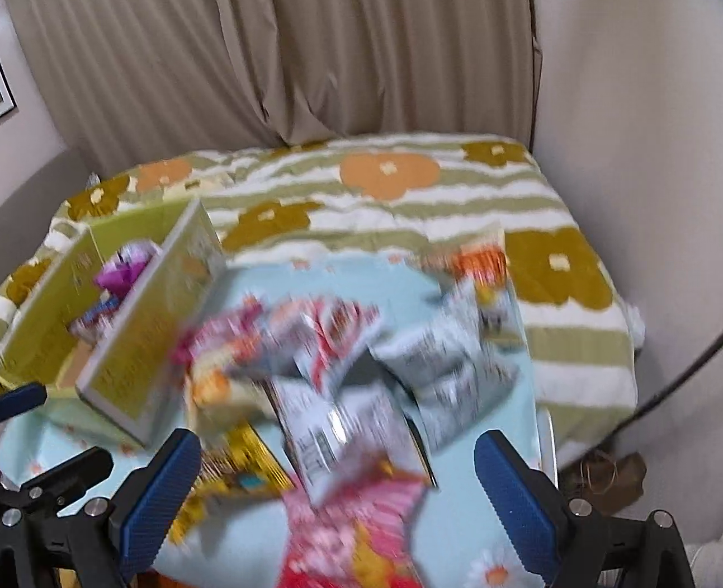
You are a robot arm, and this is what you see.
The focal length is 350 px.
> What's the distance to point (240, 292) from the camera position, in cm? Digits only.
44
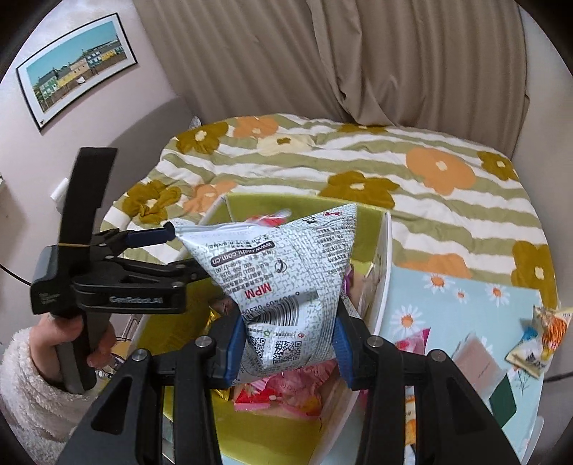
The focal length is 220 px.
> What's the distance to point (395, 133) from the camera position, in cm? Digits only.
84
